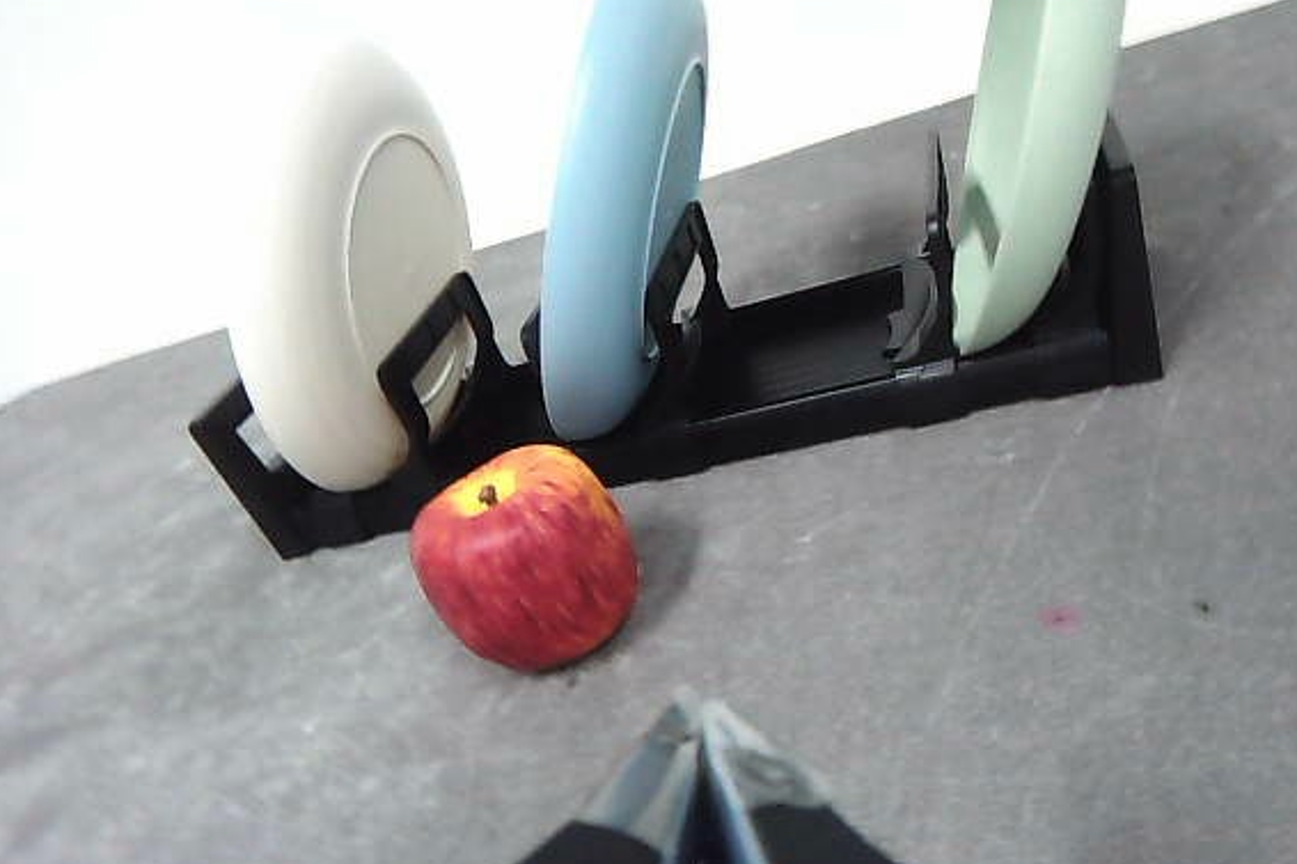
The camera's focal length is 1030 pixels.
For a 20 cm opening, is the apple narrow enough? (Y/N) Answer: Y
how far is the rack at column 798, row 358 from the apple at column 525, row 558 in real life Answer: 19.7 cm
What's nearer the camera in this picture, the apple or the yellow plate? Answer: the apple
